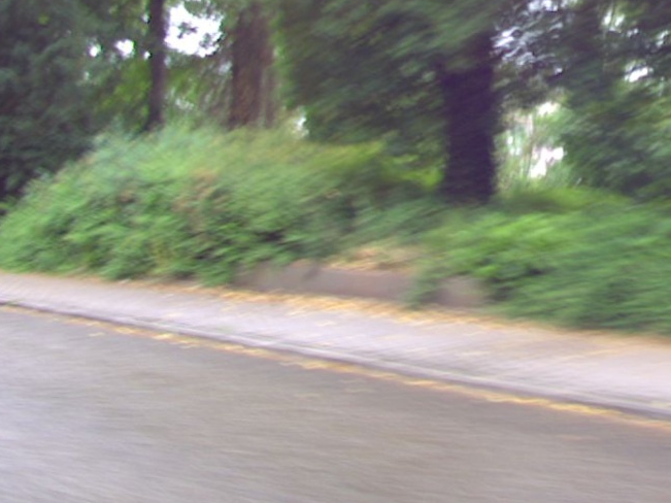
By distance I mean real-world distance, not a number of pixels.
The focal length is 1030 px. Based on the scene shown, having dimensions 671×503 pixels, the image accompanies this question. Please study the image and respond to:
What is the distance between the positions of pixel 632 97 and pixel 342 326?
3.81 metres

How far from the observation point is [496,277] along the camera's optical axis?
10.7 m

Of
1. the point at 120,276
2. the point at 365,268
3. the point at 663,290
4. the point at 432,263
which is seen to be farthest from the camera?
the point at 120,276

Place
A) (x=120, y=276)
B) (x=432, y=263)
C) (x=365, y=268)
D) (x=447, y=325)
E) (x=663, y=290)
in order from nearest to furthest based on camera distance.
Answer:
(x=663, y=290)
(x=447, y=325)
(x=432, y=263)
(x=365, y=268)
(x=120, y=276)

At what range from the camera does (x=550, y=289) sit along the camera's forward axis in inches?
402

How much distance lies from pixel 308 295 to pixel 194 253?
9.44ft

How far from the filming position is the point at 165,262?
55.2 ft

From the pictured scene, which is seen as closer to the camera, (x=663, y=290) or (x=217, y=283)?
(x=663, y=290)

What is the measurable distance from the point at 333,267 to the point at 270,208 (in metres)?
1.41

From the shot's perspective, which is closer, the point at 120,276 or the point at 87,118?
the point at 120,276

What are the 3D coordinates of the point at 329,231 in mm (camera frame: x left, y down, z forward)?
(37, -252, 13707)

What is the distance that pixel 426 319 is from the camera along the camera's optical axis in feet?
37.6

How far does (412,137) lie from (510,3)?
211 cm

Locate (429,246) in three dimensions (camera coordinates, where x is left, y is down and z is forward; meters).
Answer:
(-1.14, -0.05, 12.48)

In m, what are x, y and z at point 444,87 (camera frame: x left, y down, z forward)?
(-1.44, -2.11, 13.50)

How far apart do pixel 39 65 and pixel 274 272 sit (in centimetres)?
950

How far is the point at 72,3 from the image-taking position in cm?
2290

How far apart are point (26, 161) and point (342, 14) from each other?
11.9 metres

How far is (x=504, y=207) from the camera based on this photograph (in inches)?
475

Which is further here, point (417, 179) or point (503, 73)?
point (417, 179)

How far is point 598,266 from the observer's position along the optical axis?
31.5 ft

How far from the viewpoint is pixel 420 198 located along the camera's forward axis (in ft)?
44.7

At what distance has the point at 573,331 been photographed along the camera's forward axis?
9693mm
